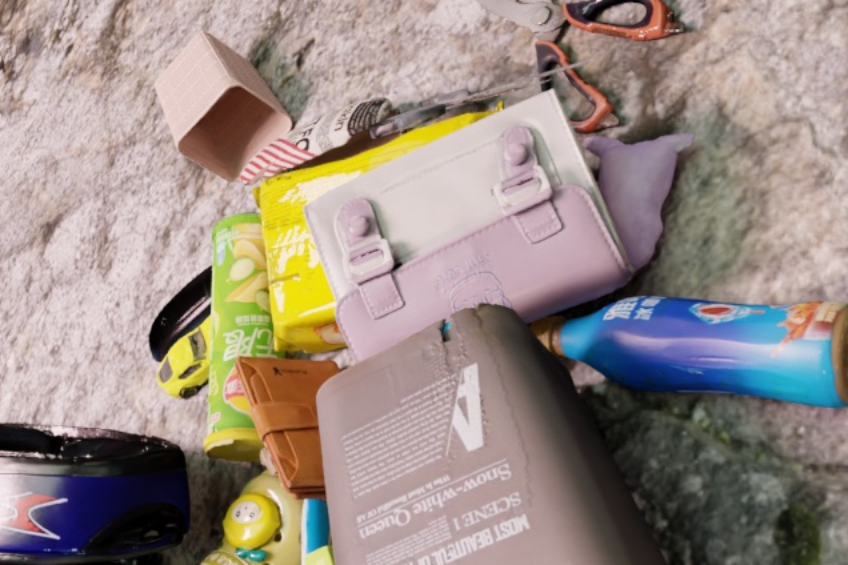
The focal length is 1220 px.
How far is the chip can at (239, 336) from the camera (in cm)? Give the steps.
Edges: (247, 213), (237, 461)
True span across the view ≈ 22.0 cm
Span in the image = √((247 − 237)² + (461 − 213)²) = 248 px
Distance = focal length × true span / span in the image = 1220 × 22.0 / 248 = 108.2 cm
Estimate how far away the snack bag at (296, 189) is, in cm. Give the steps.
Edges: (438, 120), (285, 352)
True span across the view ≈ 22.6 cm
Span in the image = √((438 − 285)² + (352 − 120)²) = 278 px
Distance = focal length × true span / span in the image = 1220 × 22.6 / 278 = 99.2 cm
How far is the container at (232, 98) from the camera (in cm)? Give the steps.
Edges: (175, 57), (259, 153)
True span across the view ≈ 12.5 cm
Span in the image = √((259 − 175)² + (153 − 57)²) = 128 px
Distance = focal length × true span / span in the image = 1220 × 12.5 / 128 = 119.1 cm
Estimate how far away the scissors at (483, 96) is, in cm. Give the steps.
Edges: (371, 130), (573, 67)
True span across the view ≈ 16.8 cm
Span in the image = √((573 − 371)² + (130 − 67)²) = 212 px
Distance = focal length × true span / span in the image = 1220 × 16.8 / 212 = 96.7 cm
